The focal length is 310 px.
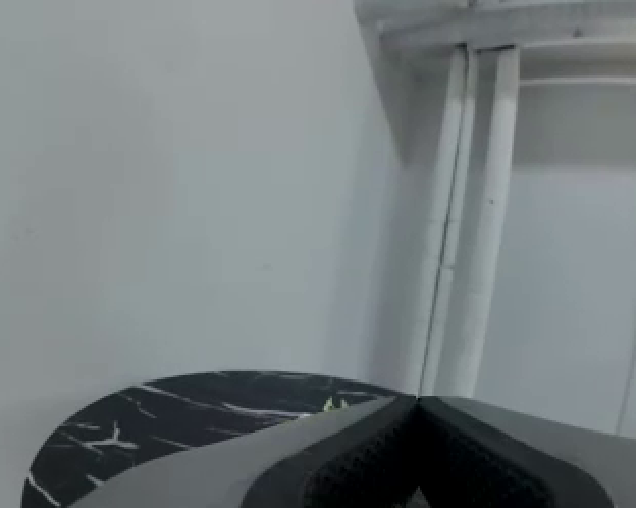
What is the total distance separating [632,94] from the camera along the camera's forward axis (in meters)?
0.696

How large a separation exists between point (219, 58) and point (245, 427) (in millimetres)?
802

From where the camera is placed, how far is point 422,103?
1.300 m

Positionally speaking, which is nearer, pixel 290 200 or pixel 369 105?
pixel 290 200

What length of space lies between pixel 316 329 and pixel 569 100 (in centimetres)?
131.6

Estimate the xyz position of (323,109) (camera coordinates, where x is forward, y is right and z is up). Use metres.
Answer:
(0.960, 0.001, 0.469)

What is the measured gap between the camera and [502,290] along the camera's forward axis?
37.80 inches

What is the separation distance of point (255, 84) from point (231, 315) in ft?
1.977

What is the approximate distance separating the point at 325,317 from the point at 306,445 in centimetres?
101.0

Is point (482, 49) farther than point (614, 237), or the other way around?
point (482, 49)

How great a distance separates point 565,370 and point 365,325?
0.786 metres

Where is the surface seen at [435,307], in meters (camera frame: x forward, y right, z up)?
(0.961, 0.382, -0.181)

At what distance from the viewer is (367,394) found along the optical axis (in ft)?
2.451

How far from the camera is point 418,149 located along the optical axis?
4.194ft

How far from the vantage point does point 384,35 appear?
3.668 ft

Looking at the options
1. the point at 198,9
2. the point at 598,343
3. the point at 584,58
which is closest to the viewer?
the point at 198,9

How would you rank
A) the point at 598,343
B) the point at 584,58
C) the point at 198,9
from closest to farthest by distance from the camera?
the point at 198,9 → the point at 598,343 → the point at 584,58

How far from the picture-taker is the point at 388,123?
4.026 feet

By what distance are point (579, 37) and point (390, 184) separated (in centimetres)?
94.2

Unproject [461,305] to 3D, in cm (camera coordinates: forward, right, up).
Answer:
(90.2, 45.2, -16.9)

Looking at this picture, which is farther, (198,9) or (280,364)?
(280,364)

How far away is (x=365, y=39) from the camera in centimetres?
105.6

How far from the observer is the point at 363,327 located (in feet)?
4.072
